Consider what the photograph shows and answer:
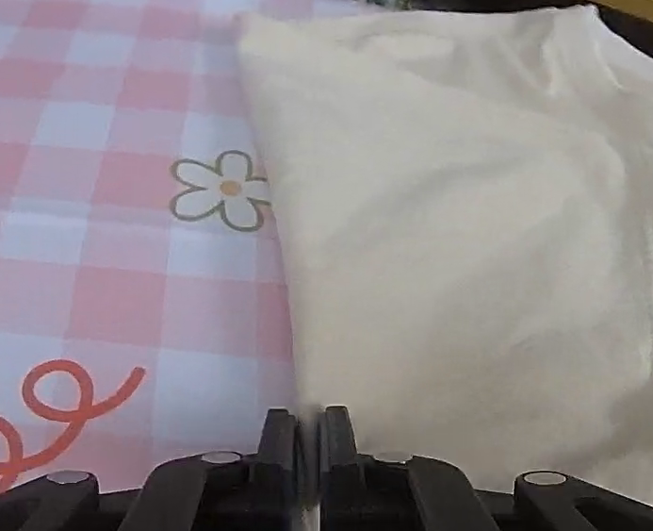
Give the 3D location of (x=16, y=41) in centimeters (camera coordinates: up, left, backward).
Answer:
(9.0, 12.5, -25.6)

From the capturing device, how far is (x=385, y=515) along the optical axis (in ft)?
0.321

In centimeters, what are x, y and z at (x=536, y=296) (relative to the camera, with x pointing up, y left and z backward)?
(-1.0, -6.7, -21.7)

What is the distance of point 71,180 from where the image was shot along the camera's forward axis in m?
0.212

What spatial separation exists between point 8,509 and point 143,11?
0.835ft

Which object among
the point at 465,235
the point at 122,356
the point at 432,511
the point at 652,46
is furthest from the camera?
the point at 652,46

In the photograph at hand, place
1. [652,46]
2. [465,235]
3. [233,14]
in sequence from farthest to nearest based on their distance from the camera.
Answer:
[652,46] → [233,14] → [465,235]

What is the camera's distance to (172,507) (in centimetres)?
8.6

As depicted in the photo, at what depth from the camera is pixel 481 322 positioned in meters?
0.202

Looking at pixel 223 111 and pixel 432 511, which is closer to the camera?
pixel 432 511

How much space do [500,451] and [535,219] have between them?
0.102 m

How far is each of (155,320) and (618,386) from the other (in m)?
0.134

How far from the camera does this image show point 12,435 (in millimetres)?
152

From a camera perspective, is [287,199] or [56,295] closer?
[56,295]

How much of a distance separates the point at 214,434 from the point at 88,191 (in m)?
0.091

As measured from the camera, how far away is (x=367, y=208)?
224 millimetres

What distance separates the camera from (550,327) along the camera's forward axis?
20.9 centimetres

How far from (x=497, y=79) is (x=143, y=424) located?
22.3 centimetres

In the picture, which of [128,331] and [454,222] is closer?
[128,331]

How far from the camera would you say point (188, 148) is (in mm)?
233

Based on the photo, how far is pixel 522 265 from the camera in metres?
0.224

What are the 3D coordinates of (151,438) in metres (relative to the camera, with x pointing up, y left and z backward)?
(-0.041, 0.042, -0.161)
